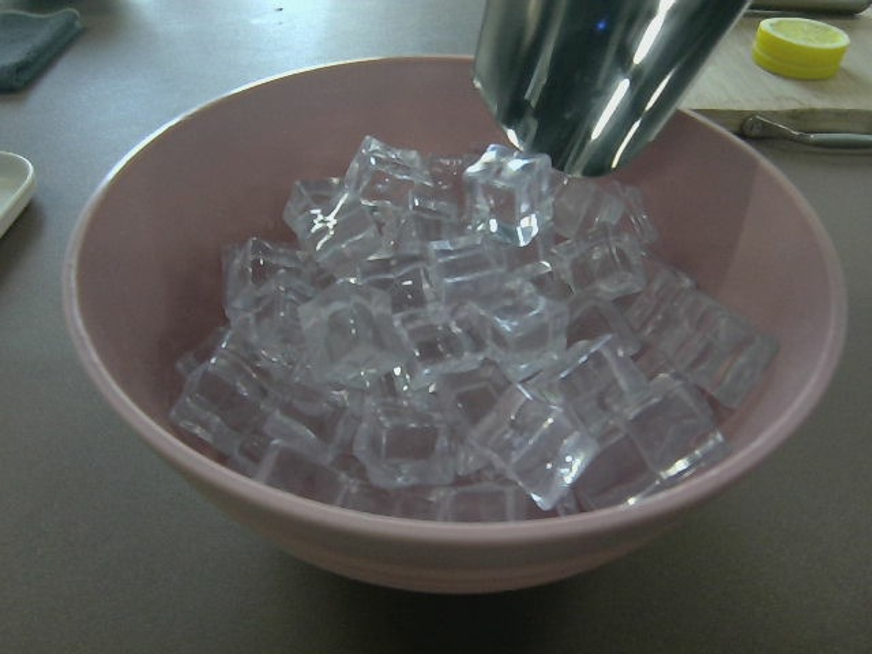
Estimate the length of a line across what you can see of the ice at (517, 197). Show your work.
Real size ≈ 2.9 cm
Edges: (466, 186), (550, 204)
Size in pixels = √((550 − 466)² + (204 − 186)²) = 86 px
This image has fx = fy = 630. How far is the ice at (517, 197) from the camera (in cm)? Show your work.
Depth = focal length × real size ÷ size in pixels = 630 × 2.9 ÷ 86 = 21.2 cm
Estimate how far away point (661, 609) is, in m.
0.195
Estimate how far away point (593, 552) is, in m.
0.122
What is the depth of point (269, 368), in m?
0.181
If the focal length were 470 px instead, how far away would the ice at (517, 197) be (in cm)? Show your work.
Depth = focal length × real size ÷ size in pixels = 470 × 2.9 ÷ 86 = 15.8 cm
